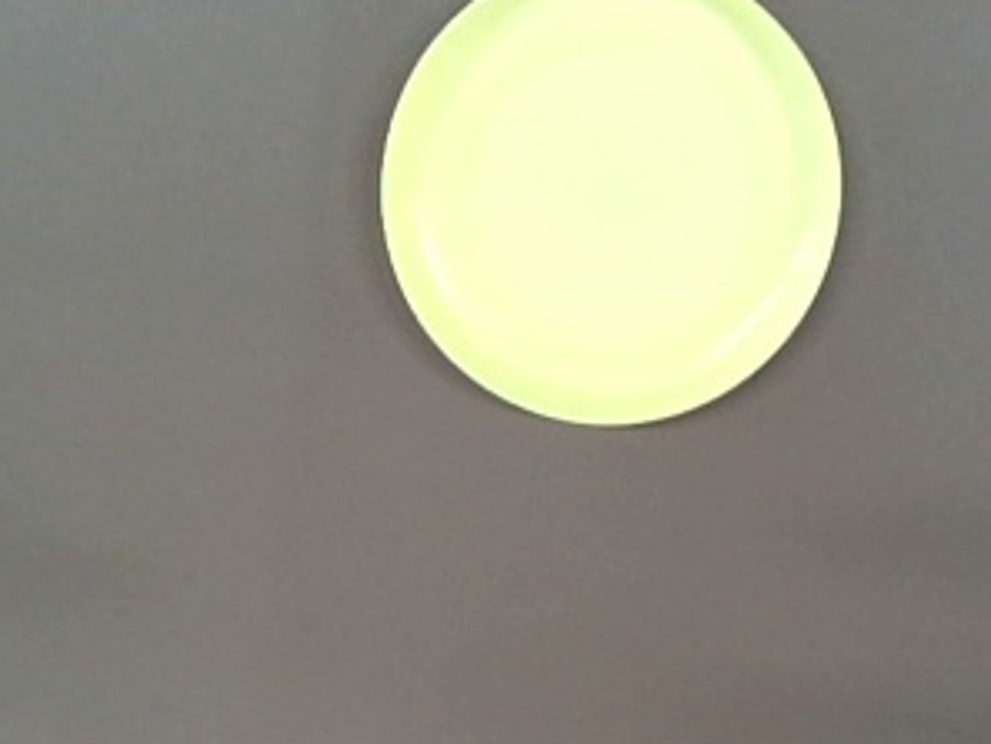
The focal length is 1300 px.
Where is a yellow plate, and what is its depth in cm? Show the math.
Pixel: (608, 158)
Edge pixels: (382, 188), (839, 188)
Span in pixels = 839 - 382 = 457 px
Actual span ≈ 18.6 cm
Distance from the camera = focal length · actual span / span in pixels = 1300 · 18.6 / 457 = 52.9 cm
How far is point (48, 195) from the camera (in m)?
0.548
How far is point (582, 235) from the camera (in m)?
0.538
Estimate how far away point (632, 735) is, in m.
0.613
